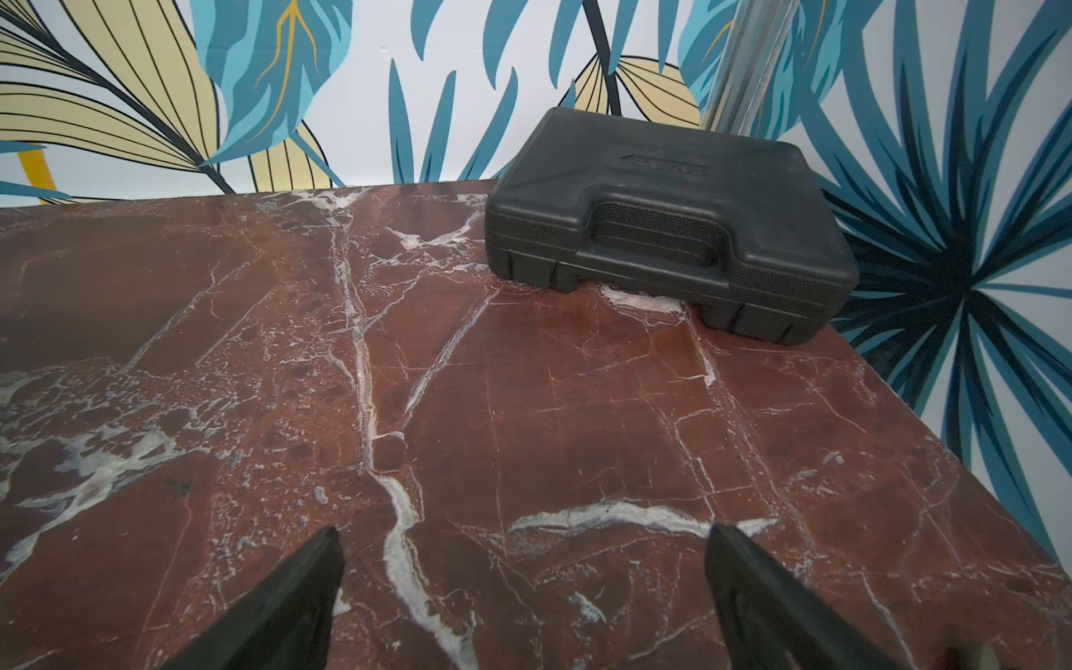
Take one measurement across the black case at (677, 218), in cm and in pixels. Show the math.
Actual size ≈ 22.5 cm
Edge pixels: (502, 177), (853, 260)
Apparent size = √((853 − 502)² + (260 − 177)²) = 361 px
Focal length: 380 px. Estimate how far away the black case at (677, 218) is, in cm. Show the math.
Distance from the camera = focal length × actual size / apparent size = 380 × 22.5 / 361 = 23.7 cm
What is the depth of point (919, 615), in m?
0.16
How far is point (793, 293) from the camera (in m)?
0.23
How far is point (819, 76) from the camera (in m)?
0.33
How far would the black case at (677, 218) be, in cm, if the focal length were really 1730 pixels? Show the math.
Distance from the camera = focal length × actual size / apparent size = 1730 × 22.5 / 361 = 107.8 cm
